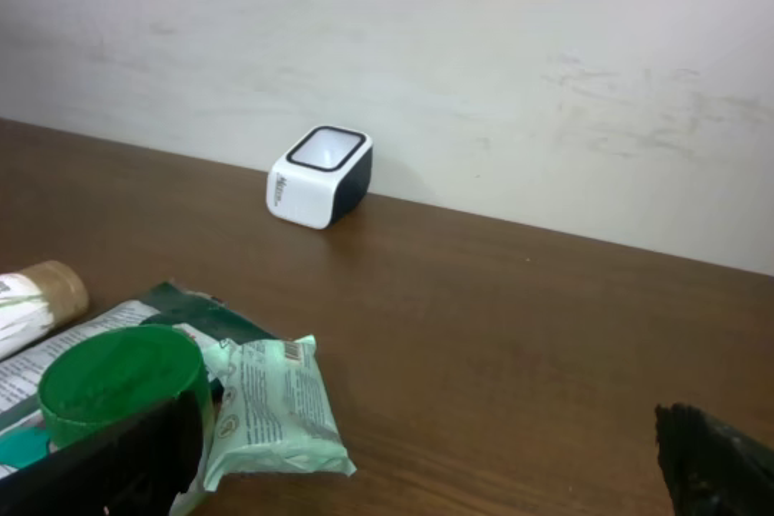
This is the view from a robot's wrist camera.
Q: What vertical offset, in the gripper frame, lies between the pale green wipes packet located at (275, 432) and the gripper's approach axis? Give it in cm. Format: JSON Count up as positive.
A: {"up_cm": -11.4}
